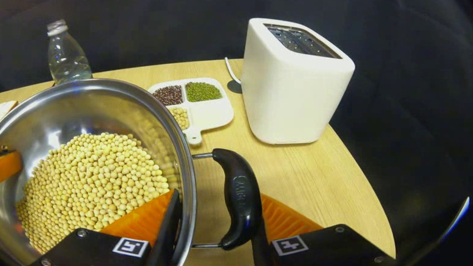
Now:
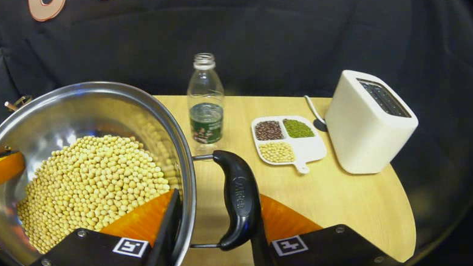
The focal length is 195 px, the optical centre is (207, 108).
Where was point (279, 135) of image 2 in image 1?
[177, 100]
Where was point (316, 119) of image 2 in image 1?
[231, 80]
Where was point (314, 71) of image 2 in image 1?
[237, 33]
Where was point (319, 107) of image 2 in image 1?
[238, 67]
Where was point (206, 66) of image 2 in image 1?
[60, 33]
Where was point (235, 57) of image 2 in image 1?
[144, 26]
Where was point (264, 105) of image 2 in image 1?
[173, 72]
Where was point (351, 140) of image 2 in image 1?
[258, 98]
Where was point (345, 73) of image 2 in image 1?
[251, 21]
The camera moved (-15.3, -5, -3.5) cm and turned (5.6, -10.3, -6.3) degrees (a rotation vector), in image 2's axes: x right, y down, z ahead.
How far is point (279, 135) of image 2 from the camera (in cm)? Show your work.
In image 1: (177, 100)
Lens distortion: too large to triangulate
Depth by eye ~ 42.2 cm
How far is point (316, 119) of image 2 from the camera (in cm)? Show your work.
In image 1: (231, 80)
Lens distortion: too large to triangulate
Depth by eye ~ 48.0 cm
